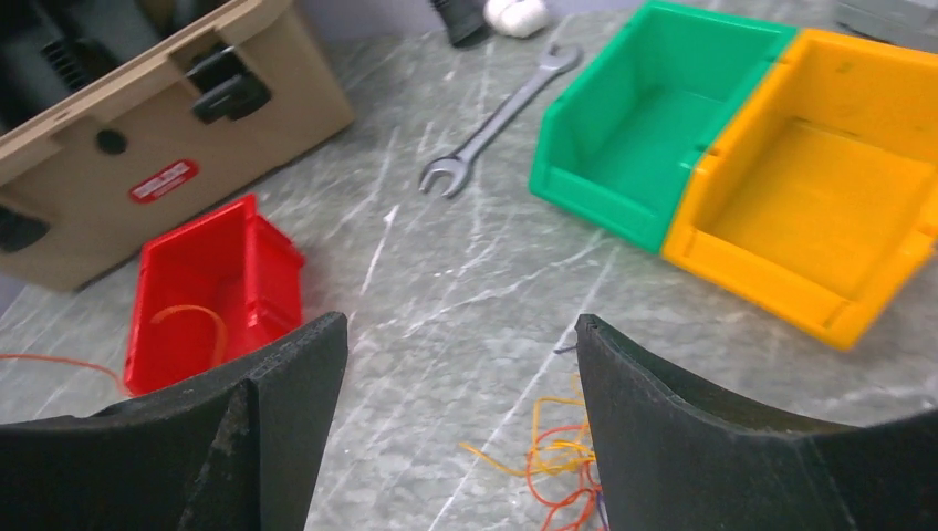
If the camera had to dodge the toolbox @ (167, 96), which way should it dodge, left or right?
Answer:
right
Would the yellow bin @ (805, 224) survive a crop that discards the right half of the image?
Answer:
no
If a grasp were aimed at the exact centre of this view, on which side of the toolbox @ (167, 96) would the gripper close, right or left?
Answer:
right
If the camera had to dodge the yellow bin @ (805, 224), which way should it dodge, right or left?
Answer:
left
